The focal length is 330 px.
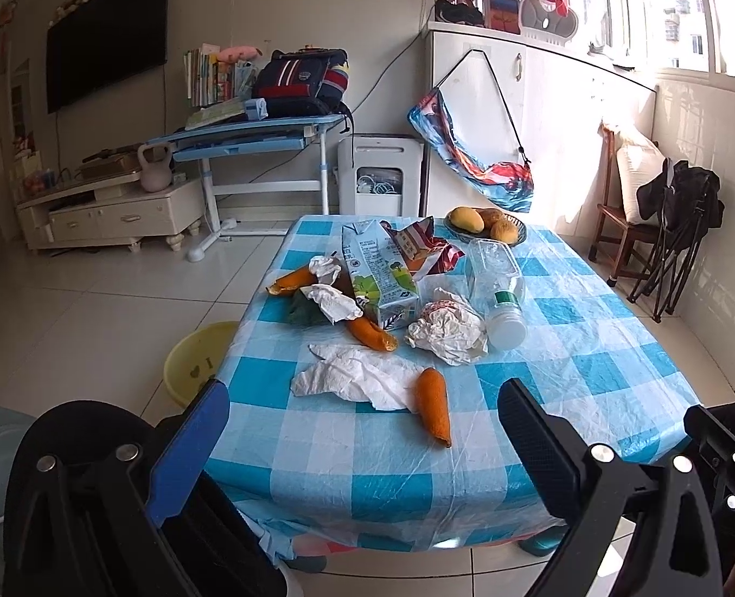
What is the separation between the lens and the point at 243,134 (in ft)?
3.918

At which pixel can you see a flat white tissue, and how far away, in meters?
(357, 377), 0.270 meters

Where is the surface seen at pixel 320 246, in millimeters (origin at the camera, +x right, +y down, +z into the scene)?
(-72, -80, 509)

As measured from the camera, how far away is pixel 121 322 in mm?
1006

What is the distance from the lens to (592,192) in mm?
1324

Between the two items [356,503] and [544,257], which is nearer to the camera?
[356,503]

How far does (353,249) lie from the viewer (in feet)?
1.206

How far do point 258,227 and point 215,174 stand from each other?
1.295 ft

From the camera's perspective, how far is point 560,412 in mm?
243

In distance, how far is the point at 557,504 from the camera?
0.205 ft

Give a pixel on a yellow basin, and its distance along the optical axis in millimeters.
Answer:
[198,362], 616 millimeters

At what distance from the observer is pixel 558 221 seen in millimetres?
1443

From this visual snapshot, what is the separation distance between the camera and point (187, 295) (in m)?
1.168

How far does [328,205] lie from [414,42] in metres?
0.910

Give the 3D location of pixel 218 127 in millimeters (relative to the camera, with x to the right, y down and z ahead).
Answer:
(-535, -611, 1006)

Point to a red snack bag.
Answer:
(420, 249)

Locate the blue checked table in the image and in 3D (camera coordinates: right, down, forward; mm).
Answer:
[553, 364], at (187, 67, 296)

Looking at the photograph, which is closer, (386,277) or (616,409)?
(616,409)

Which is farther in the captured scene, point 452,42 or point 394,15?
point 394,15

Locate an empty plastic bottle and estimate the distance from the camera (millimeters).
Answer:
(497, 283), 338 millimeters

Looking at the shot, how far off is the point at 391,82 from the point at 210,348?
4.610 ft

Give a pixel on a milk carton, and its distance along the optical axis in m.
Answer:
(379, 274), 0.353 m

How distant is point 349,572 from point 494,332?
514mm
